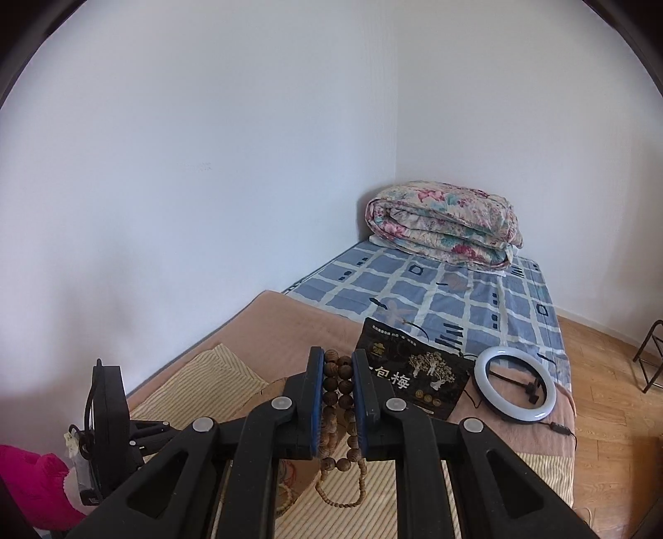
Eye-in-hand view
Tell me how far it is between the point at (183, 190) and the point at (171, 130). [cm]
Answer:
14.3 centimetres
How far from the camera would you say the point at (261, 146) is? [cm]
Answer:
59.9 centimetres
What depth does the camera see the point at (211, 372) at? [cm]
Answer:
52.3 centimetres
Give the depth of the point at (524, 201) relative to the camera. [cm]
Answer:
111.9 centimetres
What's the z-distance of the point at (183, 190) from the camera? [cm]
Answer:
46.1 centimetres
